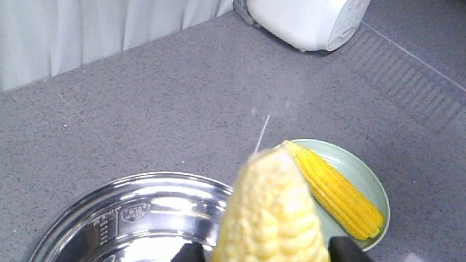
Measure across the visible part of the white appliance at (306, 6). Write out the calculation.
Actual span ≈ 23.3 cm
Opposite edges: (247, 6), (367, 6)
Span in pixels = 367 − 247 = 120 px
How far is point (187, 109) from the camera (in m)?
0.686
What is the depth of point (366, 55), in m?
0.929
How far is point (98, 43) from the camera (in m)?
0.690
